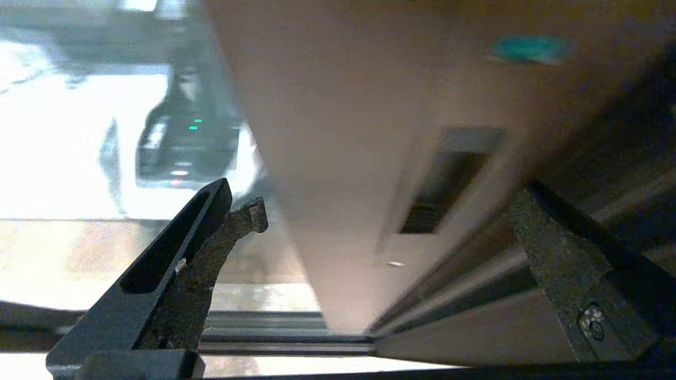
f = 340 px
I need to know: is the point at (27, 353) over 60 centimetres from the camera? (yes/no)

Yes

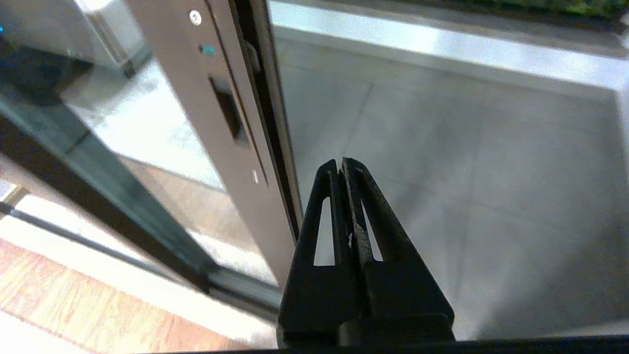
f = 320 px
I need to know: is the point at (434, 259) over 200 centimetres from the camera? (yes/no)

No

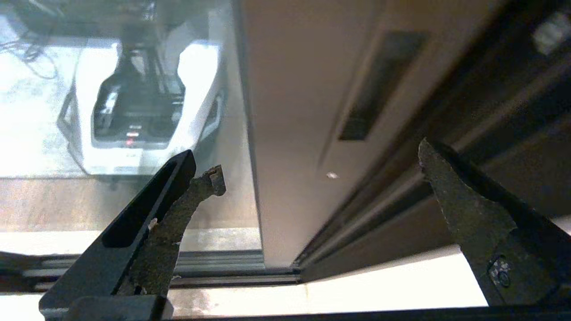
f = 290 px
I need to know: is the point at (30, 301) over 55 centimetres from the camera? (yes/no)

Yes

